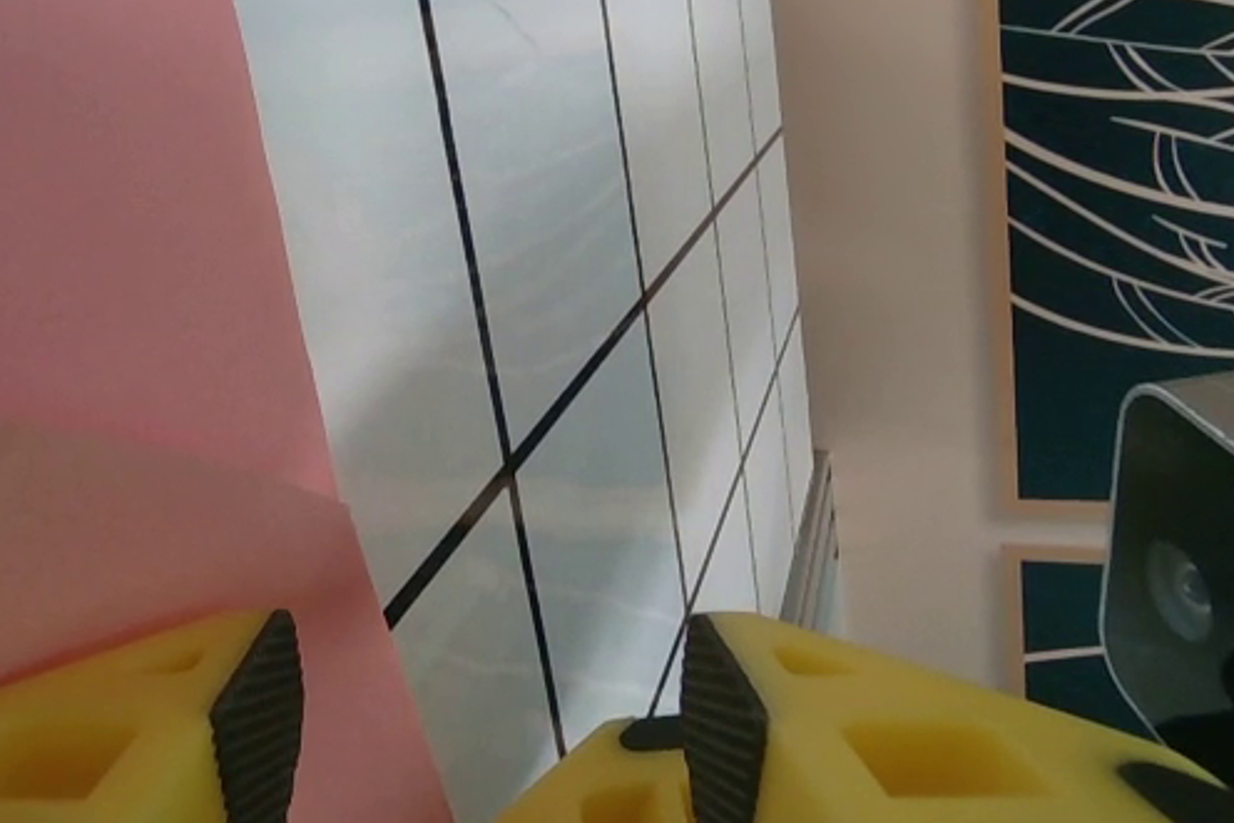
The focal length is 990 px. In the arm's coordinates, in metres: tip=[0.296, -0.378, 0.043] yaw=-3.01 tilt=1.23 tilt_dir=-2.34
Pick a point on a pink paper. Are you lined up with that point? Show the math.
Pink paper: at (1, 413)
Spot straight below the gripper: (206, 628)
Gap right in the image ≈ -0.030 m
Gap up in the image ≈ 0.022 m
Image right, in the arm's axes = (cos(yaw), sin(yaw)) = (cos(-3.01), sin(-3.01)) = (-0.991, -0.131)
Image up, in the arm's axes = (-sin(yaw), cos(yaw)) = (0.131, -0.991)
Move = gap right * image right + gap up * image up = -0.030 * (-0.991, -0.131) + 0.022 * (0.131, -0.991) = (0.033, -0.018) m
Target = tip + move = (0.296, -0.378) + (0.033, -0.018) = (0.329, -0.396) m
Length of the move = sqrt(0.033^2 + (-0.018)^2) = 0.038 m
Lined up (within 0.02 m)? 0.038 >= 0.02, so no
